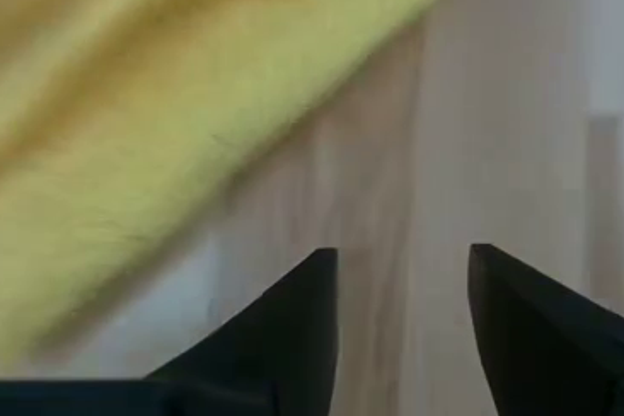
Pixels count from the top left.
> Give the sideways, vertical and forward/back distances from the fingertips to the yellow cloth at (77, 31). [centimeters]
left by 7.1 cm / up by 4.3 cm / forward by 3.1 cm
